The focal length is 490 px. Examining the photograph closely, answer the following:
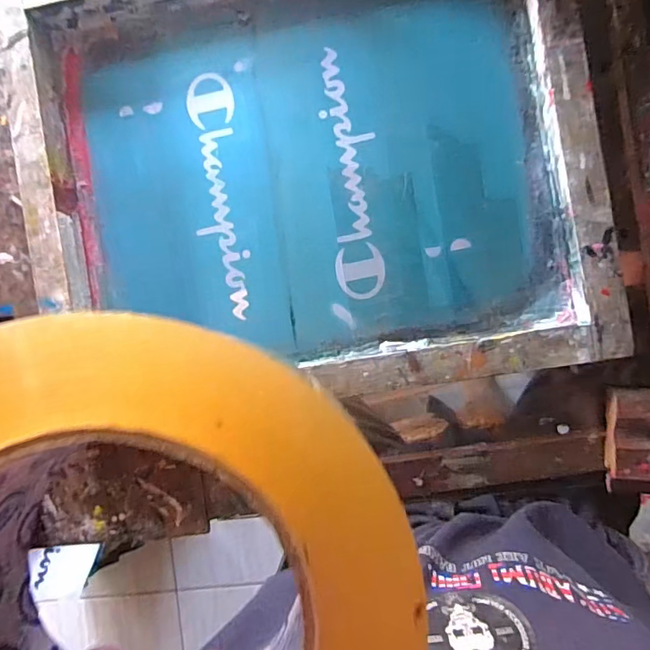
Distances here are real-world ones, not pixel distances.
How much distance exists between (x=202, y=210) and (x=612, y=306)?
42.3cm

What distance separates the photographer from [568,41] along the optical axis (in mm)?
442

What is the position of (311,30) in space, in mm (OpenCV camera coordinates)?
(-13, -312, 526)

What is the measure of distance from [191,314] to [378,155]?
0.263m

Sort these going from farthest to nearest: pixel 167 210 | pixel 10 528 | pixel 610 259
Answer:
pixel 167 210
pixel 610 259
pixel 10 528

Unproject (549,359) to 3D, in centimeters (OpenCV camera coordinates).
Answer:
(21.1, 3.2, 44.6)

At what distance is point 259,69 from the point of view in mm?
531

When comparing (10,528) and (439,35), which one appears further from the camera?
(439,35)

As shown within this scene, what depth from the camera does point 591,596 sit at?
30.6cm

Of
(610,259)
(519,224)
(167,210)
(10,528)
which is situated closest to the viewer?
(10,528)

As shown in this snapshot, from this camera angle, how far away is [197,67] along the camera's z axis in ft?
1.784

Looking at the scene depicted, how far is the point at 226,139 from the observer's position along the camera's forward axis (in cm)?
53.8

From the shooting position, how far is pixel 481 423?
0.647 meters

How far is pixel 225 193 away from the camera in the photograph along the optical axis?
53.9 centimetres

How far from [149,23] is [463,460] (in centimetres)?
57.7

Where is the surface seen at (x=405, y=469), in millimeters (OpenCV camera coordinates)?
(87, 154, 517)

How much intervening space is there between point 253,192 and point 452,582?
1.352ft

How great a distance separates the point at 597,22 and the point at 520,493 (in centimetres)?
49.5

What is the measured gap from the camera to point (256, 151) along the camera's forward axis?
1.750 ft

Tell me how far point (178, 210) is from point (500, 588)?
18.20 inches

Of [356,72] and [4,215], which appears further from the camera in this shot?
[4,215]

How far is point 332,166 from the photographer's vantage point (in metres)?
0.518

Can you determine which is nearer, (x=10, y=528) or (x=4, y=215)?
(x=10, y=528)
